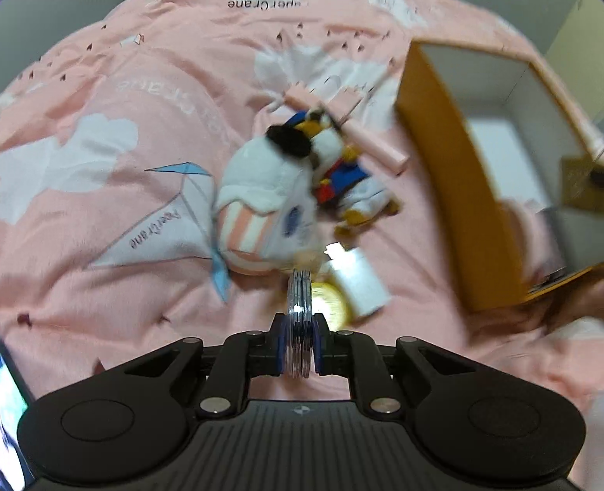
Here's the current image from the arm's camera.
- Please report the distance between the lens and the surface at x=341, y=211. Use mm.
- 265mm, roughly.
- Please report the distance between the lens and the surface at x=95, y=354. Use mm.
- 111mm, roughly.
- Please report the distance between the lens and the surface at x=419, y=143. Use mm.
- 325mm, roughly.
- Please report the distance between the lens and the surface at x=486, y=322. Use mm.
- 253mm, roughly.
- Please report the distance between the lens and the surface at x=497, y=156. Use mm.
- 337mm, roughly.
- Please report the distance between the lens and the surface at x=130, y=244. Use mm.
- 151mm, roughly.
